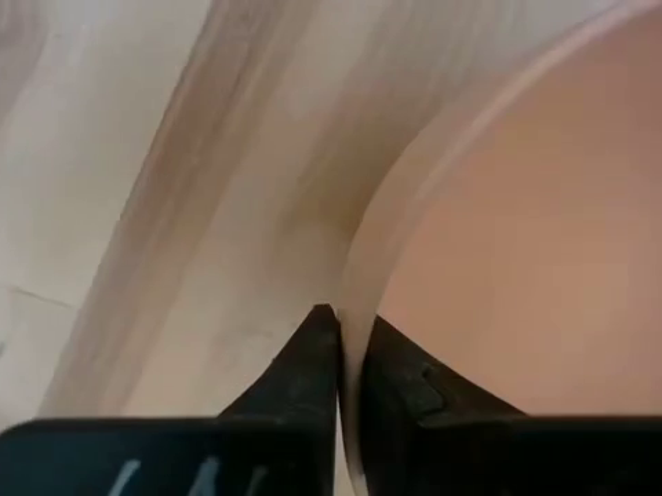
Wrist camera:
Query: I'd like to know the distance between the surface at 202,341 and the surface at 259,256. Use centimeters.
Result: ~3.6 cm.
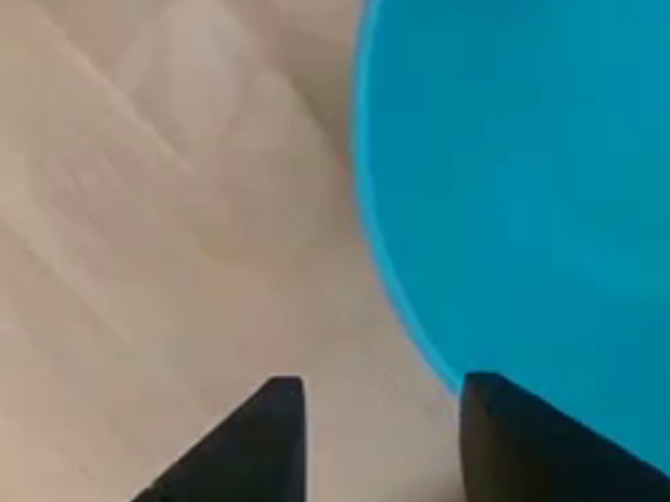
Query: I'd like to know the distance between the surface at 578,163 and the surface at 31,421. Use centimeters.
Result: ~15.6 cm.
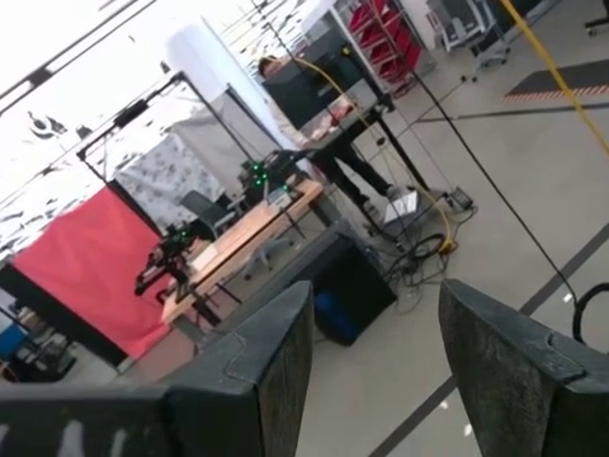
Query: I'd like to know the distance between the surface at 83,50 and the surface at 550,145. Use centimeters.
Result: ~375.2 cm.
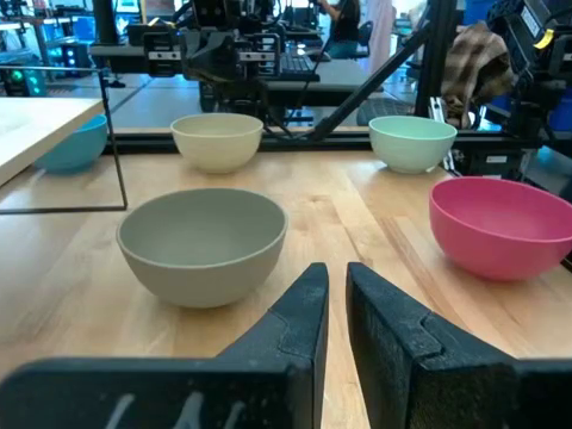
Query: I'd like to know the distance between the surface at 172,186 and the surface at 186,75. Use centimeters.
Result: ~17.7 cm.
